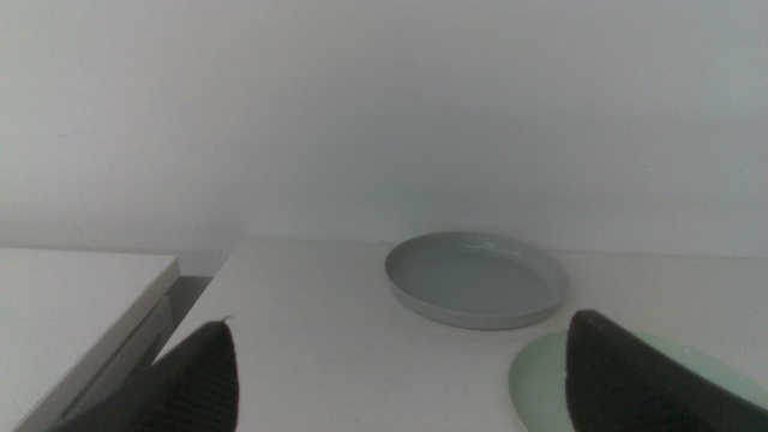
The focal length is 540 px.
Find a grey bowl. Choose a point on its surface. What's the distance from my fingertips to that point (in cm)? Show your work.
Where the fingertips would meet: at (401, 357), depth ≈ 11.9 cm
Grey bowl: at (475, 280), depth ≈ 58.4 cm
Ahead = object depth - fingertip depth = 58.4 - 11.9 = 46.5 cm
Right of the fingertips ≈ 9.5 cm
Down from the fingertips ≈ 3.8 cm
Straight-line distance = √(ahead² + right² + down²) = √(46.5² + 9.5² + 3.8²) = 47.6 cm
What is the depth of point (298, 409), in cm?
39.2
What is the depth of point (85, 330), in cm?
47.7
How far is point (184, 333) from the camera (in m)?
0.481
